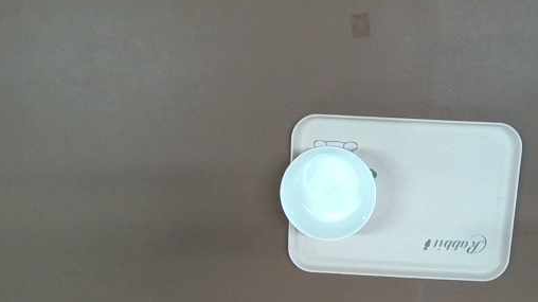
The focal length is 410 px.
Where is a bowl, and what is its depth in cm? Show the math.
Pixel: (327, 195)
Endpoints: (280, 193), (375, 193)
Apparent size = 375 - 280 = 95 px
Real size: about 12.0 cm
Depth = focal length * real size / apparent size = 410 * 12.0 / 95 = 51.8 cm
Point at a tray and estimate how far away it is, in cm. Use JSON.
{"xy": [456, 182], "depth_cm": 55.6}
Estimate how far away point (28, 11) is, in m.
0.54
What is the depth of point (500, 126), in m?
0.54
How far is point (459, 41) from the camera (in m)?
0.53
